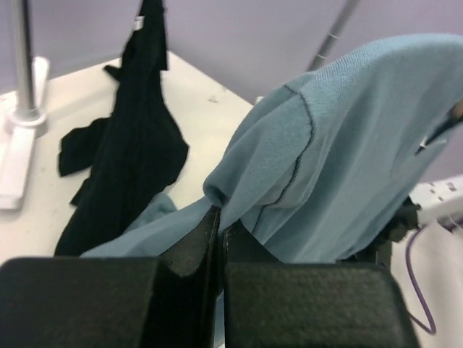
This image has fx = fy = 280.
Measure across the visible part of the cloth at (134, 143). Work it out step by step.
Real size ≈ 17.8 cm
Edge pixels: (95, 120), (180, 170)
Size in the image = √((180 − 95)² + (170 − 120)²) = 99 px
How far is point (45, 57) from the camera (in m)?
0.59
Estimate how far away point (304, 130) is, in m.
0.11
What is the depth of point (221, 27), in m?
0.81
